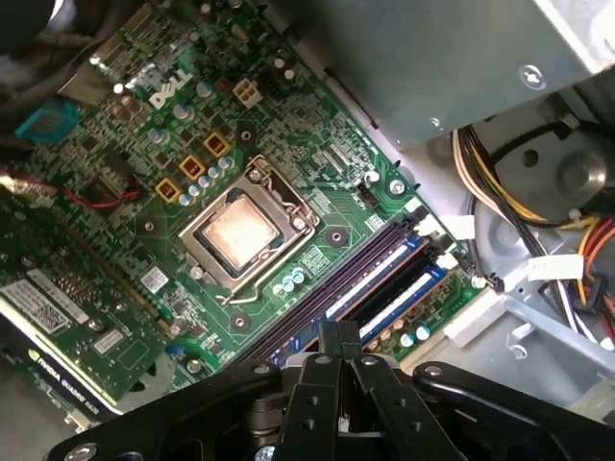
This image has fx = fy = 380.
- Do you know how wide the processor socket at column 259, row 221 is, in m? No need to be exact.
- ~0.07 metres.
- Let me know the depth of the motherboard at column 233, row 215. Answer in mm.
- ~208 millimetres.
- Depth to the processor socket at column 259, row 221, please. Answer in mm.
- ~208 millimetres.
